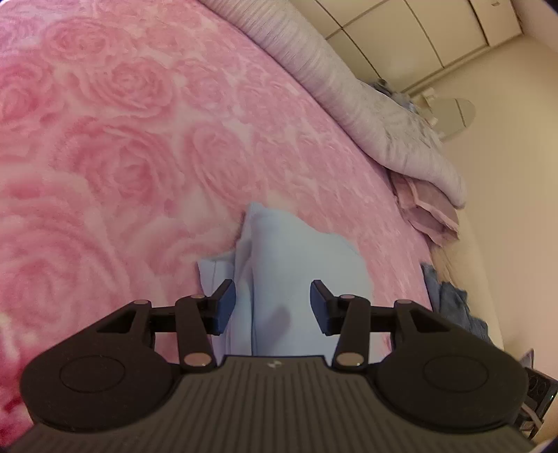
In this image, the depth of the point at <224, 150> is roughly 30cm.
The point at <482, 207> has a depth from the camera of 118cm.
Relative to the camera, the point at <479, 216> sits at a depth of 118cm.
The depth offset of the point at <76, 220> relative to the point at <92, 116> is -3cm.
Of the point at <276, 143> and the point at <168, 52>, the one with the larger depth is the point at <276, 143>.
